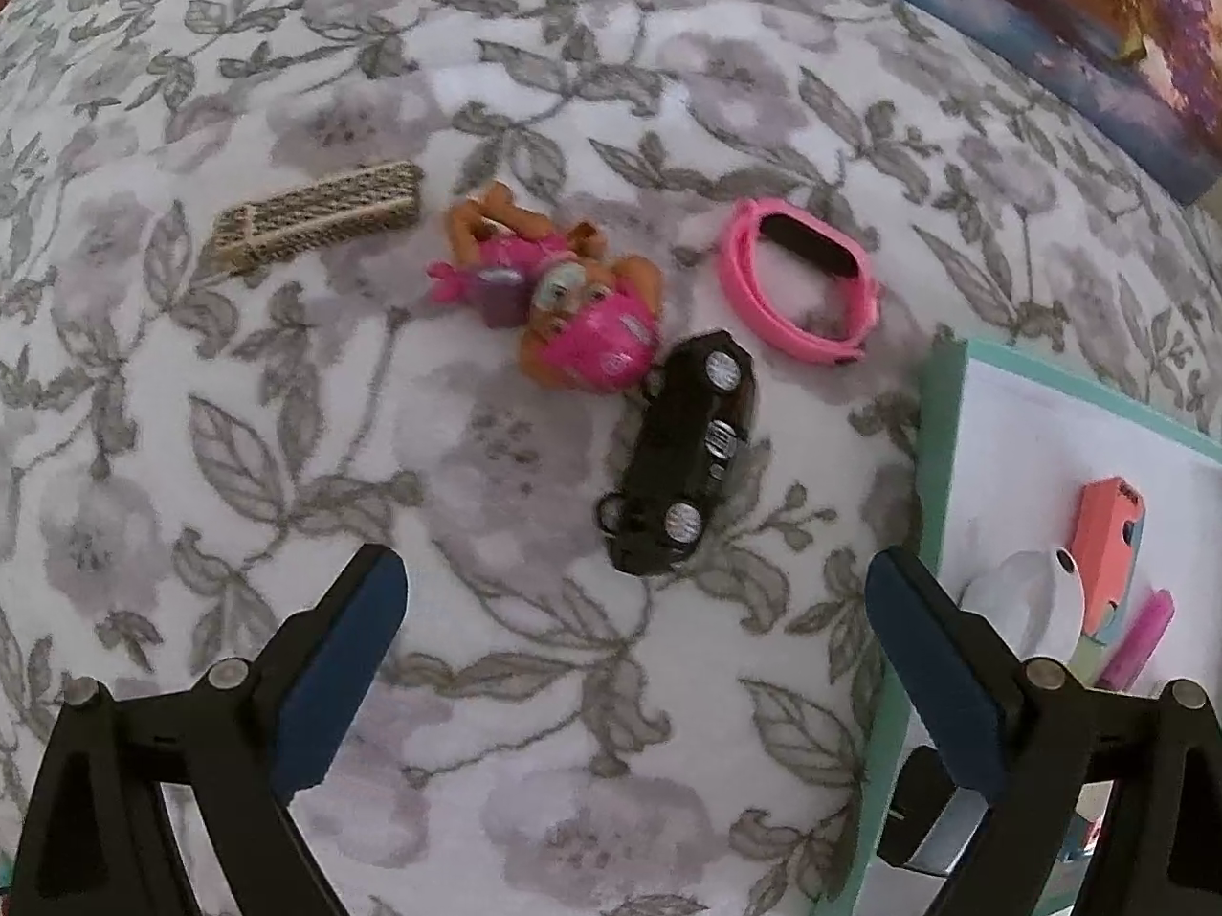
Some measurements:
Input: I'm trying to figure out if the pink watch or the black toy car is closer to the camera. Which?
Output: the black toy car
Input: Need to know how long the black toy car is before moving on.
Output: roughly 0.074 metres
